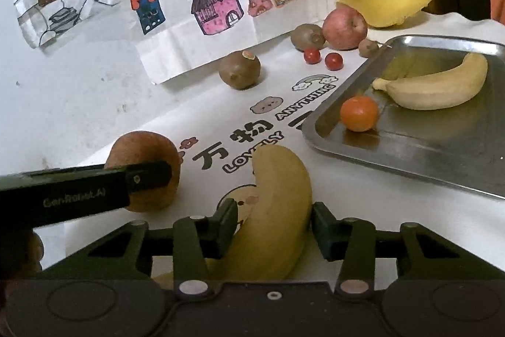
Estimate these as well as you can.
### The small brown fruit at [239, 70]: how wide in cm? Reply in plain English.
I'd say 5.7 centimeters.

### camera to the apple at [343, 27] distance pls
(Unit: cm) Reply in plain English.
37.9 centimeters.

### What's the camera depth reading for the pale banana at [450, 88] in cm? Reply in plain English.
It's roughly 21.2 centimeters from the lens.

